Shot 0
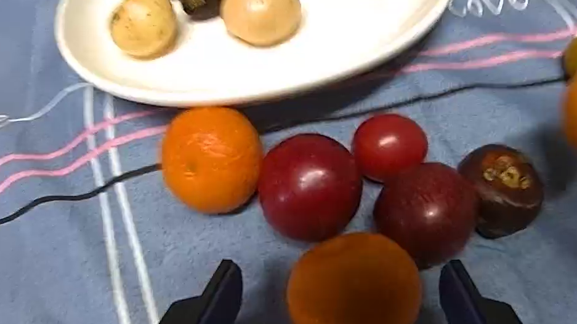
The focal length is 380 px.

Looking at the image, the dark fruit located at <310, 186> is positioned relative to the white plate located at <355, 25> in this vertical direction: down.
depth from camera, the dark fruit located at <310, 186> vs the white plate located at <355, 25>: closer
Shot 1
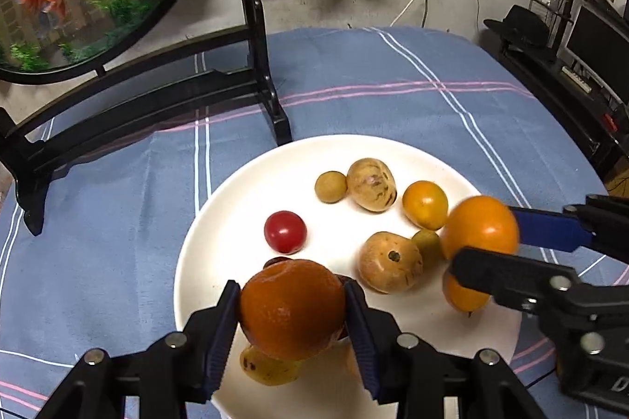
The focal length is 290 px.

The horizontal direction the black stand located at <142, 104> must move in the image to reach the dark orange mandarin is right.
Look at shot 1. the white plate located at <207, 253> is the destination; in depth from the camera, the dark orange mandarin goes farther
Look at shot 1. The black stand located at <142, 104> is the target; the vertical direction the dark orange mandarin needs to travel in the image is up.
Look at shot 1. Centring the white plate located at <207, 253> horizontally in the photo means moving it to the right.
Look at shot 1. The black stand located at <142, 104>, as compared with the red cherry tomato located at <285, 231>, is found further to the left in the image.
